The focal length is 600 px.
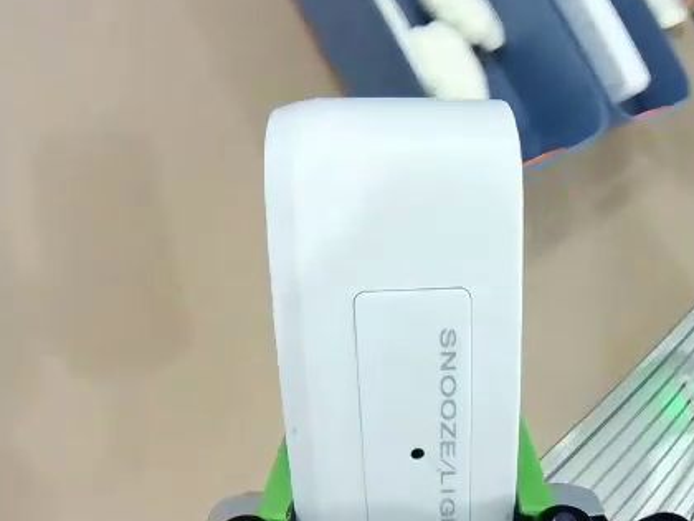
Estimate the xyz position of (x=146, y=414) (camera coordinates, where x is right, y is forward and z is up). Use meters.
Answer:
(-0.132, 0.367, -0.097)

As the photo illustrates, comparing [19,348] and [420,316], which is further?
[19,348]

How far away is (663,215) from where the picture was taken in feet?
2.187

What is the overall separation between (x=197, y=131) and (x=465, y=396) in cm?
36.7

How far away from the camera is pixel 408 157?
104 millimetres

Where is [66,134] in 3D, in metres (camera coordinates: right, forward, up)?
(-0.197, 0.384, 0.089)

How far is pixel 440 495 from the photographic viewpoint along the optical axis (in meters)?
0.113

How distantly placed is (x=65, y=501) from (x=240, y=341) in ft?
0.531

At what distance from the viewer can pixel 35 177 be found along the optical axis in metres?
0.368

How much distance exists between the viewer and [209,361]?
394mm

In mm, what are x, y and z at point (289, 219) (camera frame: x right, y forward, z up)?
(-10, 107, 7)

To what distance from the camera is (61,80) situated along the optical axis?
39.0 centimetres

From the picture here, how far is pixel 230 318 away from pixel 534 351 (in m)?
0.279

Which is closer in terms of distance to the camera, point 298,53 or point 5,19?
point 5,19

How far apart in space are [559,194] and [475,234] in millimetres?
521

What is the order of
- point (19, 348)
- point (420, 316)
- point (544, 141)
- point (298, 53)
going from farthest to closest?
point (544, 141), point (298, 53), point (19, 348), point (420, 316)

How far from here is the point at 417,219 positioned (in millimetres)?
105

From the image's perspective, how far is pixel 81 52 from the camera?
0.400 m

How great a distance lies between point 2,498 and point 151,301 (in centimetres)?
16.4

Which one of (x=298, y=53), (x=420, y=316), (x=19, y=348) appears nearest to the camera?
(x=420, y=316)

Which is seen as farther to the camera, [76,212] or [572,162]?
[572,162]

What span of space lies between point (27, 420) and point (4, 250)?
0.358 ft

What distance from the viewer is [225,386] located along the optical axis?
395 mm
